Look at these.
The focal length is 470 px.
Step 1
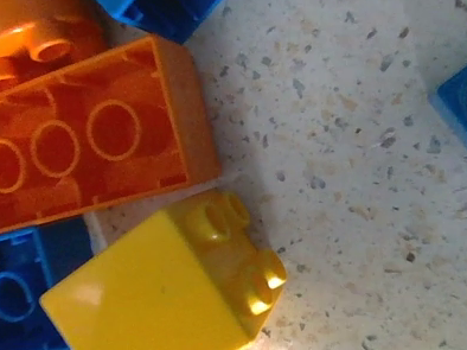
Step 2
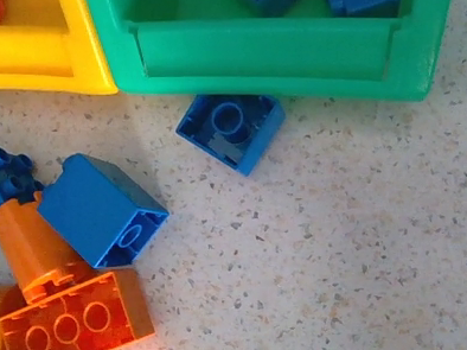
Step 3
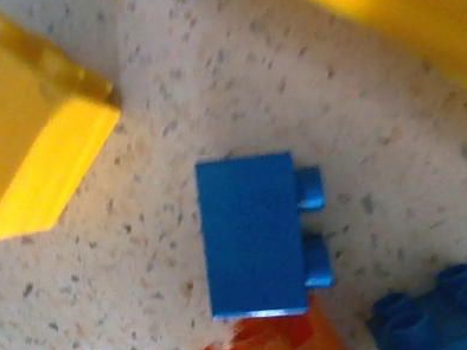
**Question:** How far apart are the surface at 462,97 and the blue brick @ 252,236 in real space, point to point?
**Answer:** 65 millimeters

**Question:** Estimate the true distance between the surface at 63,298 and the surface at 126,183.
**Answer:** 38 millimeters

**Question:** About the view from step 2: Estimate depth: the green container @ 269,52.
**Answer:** 169 millimeters

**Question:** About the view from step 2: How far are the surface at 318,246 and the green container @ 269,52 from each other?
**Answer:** 80 millimeters

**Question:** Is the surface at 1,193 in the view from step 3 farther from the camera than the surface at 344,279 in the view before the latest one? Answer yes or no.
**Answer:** no

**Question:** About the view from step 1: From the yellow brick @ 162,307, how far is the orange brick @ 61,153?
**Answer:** 45 millimeters

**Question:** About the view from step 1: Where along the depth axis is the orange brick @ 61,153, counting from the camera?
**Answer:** 109 millimeters

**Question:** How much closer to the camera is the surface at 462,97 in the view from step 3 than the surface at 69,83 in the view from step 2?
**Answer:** 83 millimeters

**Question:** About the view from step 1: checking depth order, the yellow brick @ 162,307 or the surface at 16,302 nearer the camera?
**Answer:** the yellow brick @ 162,307

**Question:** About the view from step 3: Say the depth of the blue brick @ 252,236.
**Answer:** 89 millimeters

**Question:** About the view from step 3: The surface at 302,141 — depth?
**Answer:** 119 millimeters

